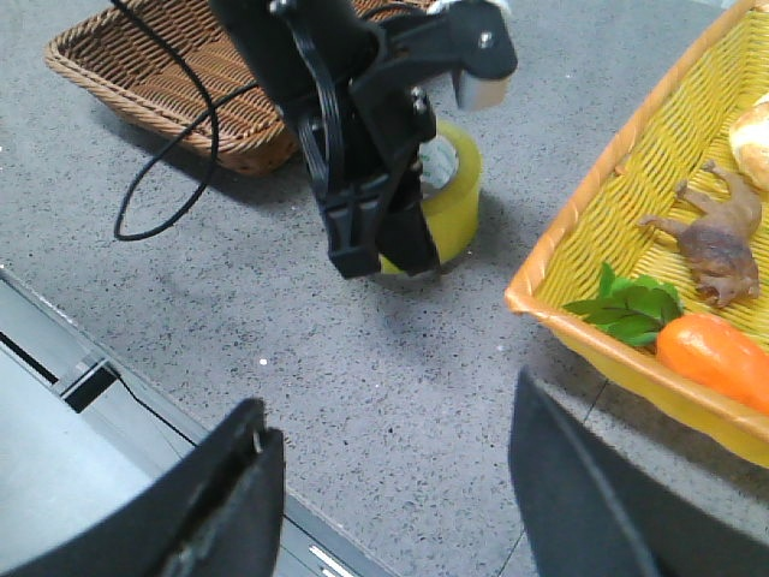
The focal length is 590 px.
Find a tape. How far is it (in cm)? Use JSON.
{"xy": [449, 156], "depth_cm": 38.7}
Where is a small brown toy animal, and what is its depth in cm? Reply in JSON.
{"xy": [714, 247], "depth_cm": 35.6}
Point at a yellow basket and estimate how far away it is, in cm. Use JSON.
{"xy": [677, 131], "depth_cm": 42.9}
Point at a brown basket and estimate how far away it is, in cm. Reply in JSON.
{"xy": [102, 54], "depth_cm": 52.4}
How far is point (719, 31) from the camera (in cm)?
45.2
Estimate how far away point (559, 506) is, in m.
0.087
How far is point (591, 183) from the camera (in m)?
0.359
